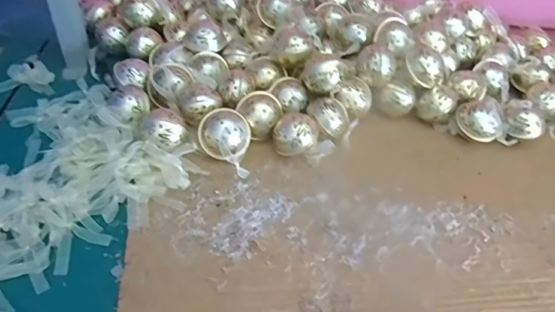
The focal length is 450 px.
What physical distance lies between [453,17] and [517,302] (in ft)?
1.400

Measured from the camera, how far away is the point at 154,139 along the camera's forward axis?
0.524 meters

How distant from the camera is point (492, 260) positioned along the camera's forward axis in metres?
0.491

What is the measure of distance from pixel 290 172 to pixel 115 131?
0.703 feet

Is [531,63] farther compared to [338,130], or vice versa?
[531,63]

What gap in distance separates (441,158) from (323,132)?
0.546 feet

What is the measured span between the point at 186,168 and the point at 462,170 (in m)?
0.354

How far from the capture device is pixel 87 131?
554 mm

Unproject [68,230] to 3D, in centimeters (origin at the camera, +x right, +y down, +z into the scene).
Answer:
(-21.6, 7.6, 46.8)

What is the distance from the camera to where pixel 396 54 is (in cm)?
63.2

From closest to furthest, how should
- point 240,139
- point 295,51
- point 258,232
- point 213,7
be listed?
point 258,232, point 240,139, point 295,51, point 213,7

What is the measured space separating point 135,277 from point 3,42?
46.9cm

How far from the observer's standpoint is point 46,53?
2.276 feet

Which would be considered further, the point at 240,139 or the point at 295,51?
the point at 295,51

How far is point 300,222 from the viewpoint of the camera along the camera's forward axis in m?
0.502

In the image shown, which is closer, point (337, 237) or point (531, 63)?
point (337, 237)

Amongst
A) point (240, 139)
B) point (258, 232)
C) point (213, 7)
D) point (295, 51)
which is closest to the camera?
point (258, 232)

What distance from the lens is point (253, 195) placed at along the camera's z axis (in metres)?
0.523

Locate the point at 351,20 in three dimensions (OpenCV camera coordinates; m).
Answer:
(0.106, -0.194, 0.650)

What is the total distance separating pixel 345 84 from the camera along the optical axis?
24.14 inches

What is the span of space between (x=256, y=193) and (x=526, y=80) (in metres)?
0.476

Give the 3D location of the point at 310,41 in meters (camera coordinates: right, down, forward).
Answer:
(0.046, -0.158, 0.625)

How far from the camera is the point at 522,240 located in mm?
517
